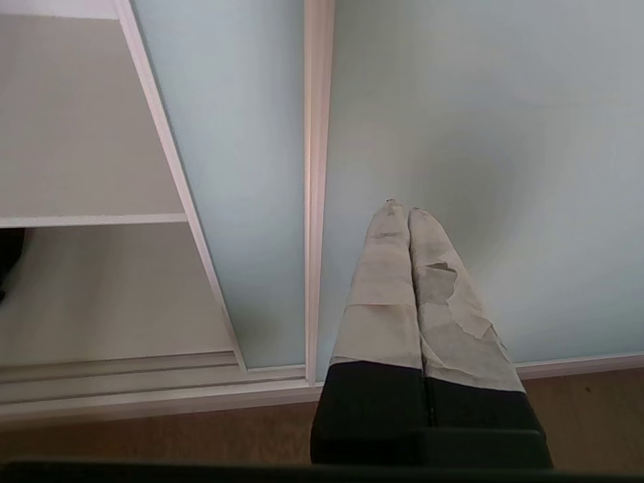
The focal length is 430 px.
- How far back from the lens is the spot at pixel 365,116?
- It's roughly 397 mm from the lens.
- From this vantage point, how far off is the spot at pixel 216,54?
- 353 mm, roughly.
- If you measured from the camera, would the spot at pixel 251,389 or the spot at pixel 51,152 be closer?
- The spot at pixel 51,152 is the nearer one.
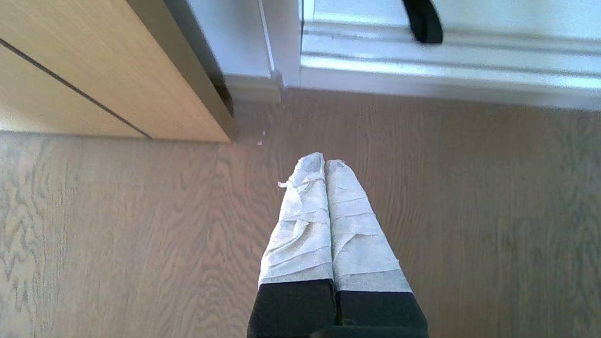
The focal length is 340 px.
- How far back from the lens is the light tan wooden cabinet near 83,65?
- It's roughly 360 mm from the lens.
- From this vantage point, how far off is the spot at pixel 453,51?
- 623 mm, roughly.
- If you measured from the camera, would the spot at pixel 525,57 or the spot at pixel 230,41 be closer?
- The spot at pixel 230,41 is the nearer one.
